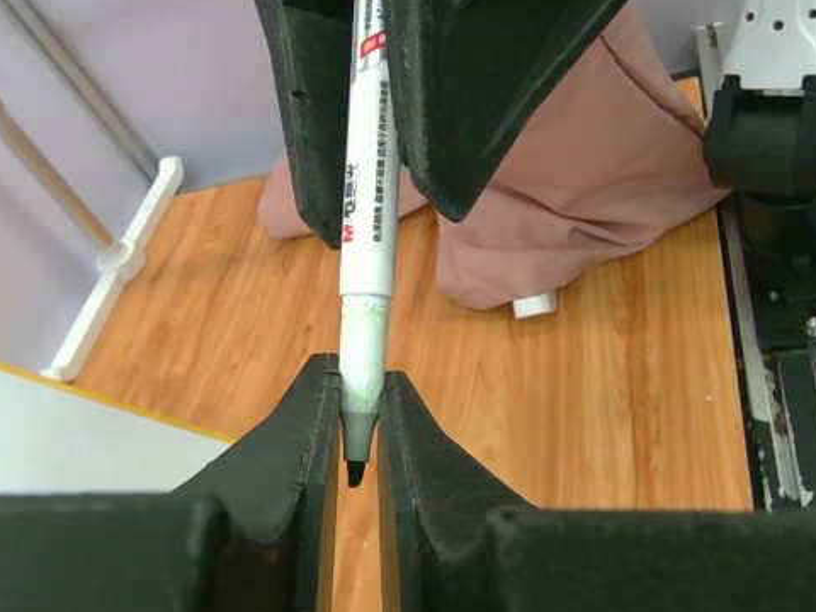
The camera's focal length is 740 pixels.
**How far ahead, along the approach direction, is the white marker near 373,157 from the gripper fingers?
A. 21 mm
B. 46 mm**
A

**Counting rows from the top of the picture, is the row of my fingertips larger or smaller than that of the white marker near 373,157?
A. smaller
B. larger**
B

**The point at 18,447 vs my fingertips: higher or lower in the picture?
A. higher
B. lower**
B

